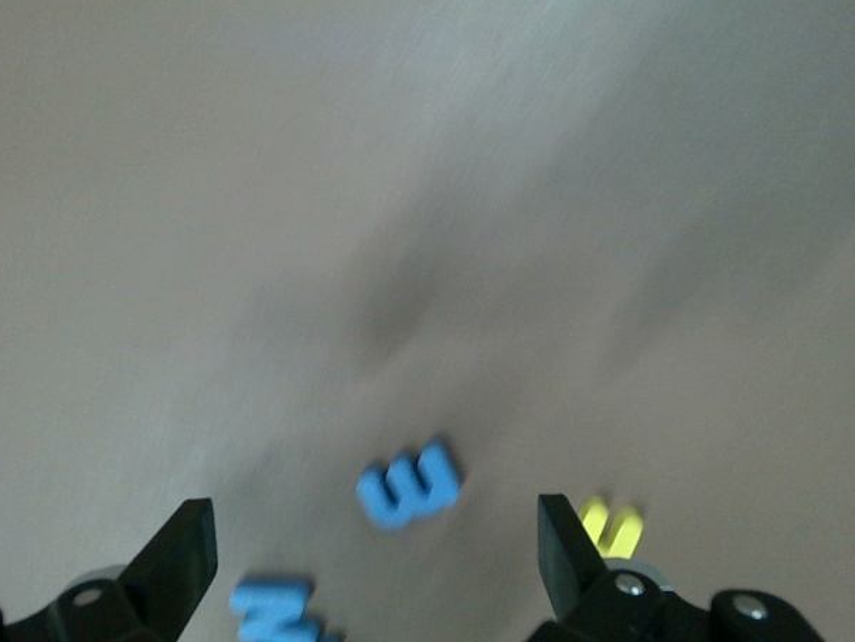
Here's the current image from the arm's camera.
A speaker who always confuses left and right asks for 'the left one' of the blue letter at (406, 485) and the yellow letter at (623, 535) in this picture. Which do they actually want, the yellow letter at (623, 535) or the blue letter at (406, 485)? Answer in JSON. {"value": "the yellow letter"}
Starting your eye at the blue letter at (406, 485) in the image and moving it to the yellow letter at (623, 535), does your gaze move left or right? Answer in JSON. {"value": "right"}
